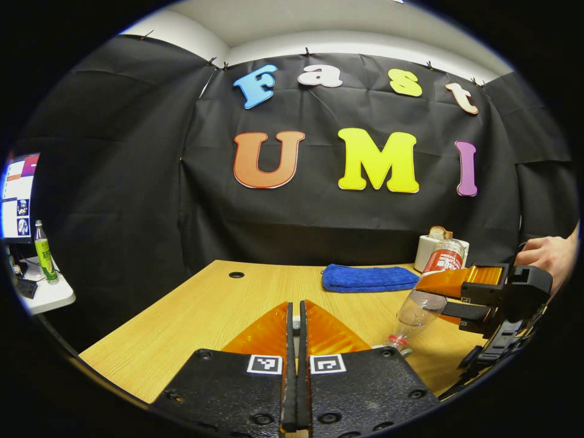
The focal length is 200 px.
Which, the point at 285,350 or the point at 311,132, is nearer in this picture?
the point at 285,350

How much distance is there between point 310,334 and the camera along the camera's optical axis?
9.8 centimetres

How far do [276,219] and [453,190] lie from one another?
75.2cm

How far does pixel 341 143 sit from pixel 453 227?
0.621 meters

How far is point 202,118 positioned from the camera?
27.89 inches

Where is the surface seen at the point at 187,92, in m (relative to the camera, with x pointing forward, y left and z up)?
(0.618, 0.510, 0.684)

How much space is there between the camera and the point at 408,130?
0.612 m

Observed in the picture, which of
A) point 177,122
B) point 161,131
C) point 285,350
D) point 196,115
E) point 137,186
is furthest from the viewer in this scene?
point 196,115

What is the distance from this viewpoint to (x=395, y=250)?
663 mm

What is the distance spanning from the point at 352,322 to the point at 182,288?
43.1 centimetres

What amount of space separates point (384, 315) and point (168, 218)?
79.1cm

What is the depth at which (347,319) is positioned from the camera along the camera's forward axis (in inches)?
13.57

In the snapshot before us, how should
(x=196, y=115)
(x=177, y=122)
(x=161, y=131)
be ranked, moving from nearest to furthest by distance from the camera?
(x=161, y=131), (x=177, y=122), (x=196, y=115)

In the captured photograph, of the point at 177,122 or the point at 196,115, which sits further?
the point at 196,115

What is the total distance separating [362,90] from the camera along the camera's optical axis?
64.1cm

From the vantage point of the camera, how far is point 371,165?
0.649m

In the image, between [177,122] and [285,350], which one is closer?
[285,350]

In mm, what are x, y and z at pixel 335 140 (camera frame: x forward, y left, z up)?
(674, -165, 344)

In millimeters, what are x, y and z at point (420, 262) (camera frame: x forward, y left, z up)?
(581, -476, -183)

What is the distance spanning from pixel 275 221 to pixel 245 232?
0.423ft

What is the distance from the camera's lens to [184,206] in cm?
70.5

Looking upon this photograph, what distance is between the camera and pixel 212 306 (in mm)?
366

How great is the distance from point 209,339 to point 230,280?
28.0 centimetres
